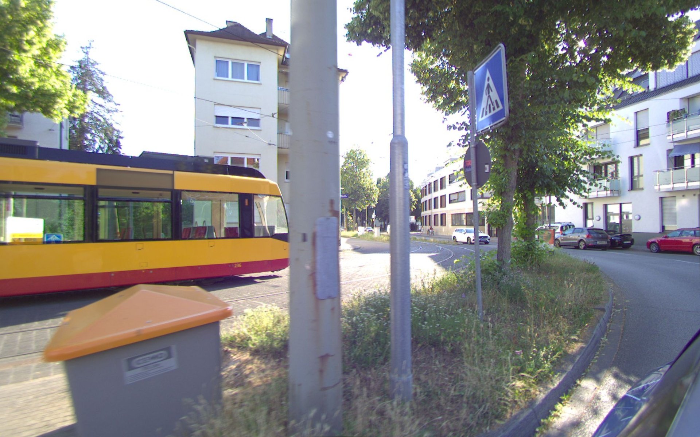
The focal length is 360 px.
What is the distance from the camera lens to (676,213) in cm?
2400

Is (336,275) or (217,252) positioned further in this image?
(336,275)

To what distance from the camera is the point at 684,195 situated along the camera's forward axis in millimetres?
23353

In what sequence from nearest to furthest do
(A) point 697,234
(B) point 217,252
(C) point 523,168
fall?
(B) point 217,252 → (C) point 523,168 → (A) point 697,234

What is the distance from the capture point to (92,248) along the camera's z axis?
813 cm

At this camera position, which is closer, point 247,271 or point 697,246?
point 247,271

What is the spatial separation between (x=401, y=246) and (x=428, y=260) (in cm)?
1179

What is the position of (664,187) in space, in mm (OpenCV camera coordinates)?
(20872, -1699, 23650)

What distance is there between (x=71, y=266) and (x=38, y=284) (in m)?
0.63

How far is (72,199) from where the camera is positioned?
793cm

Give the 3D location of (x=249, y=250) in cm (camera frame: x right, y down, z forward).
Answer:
(-277, 101, 1043)

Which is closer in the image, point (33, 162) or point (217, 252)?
point (33, 162)

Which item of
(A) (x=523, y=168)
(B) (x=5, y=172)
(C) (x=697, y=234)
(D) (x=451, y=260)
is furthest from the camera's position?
(C) (x=697, y=234)

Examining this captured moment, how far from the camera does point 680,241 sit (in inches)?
806

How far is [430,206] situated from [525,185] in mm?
60884

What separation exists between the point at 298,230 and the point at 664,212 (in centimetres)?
3146

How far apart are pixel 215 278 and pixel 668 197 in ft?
96.5

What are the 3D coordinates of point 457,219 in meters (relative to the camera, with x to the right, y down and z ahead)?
(17.15, 0.80, 55.56)

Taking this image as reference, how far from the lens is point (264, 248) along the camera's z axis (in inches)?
425

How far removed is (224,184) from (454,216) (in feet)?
166

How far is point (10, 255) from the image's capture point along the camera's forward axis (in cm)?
729

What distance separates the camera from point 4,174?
733 centimetres

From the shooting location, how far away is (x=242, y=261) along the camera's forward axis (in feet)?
33.7
